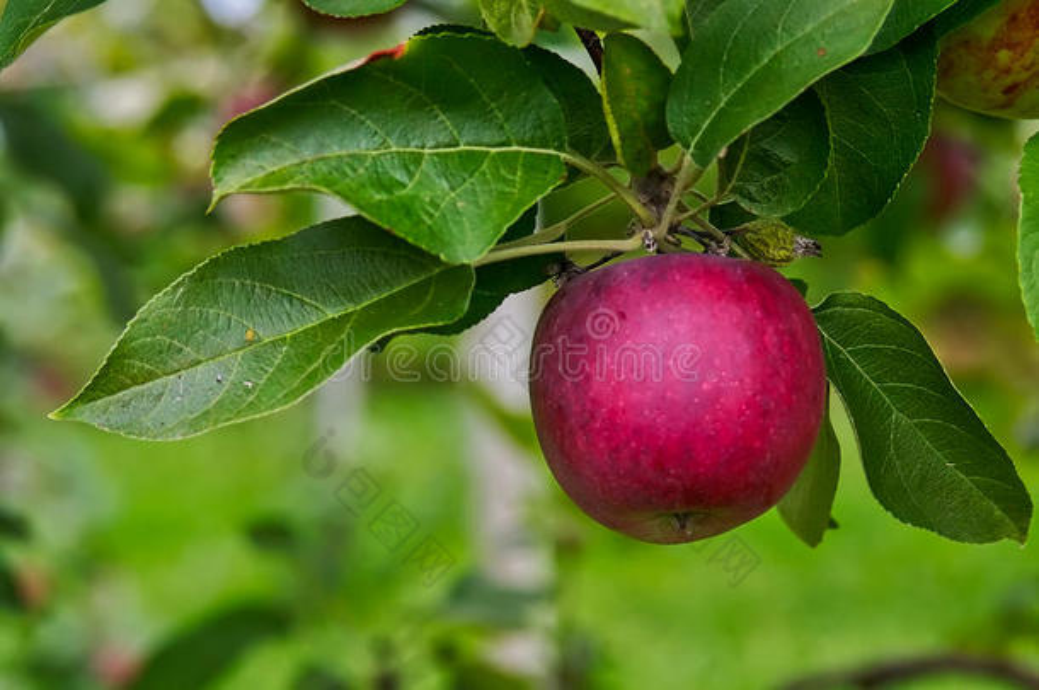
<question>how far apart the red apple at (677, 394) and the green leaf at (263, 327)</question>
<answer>roughly 10.4 cm</answer>
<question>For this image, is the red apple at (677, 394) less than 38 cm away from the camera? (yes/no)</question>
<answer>No</answer>
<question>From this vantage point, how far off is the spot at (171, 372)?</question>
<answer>Roughly 50.6 cm from the viewpoint.</answer>
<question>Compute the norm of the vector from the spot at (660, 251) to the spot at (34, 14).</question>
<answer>About 17.1 cm, straight-line.</answer>
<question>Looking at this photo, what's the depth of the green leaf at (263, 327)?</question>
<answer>50.7 cm or so.</answer>
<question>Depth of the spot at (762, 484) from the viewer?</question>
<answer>Roughly 51.8 cm from the viewpoint.</answer>
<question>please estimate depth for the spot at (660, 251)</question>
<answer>About 53.6 cm.</answer>
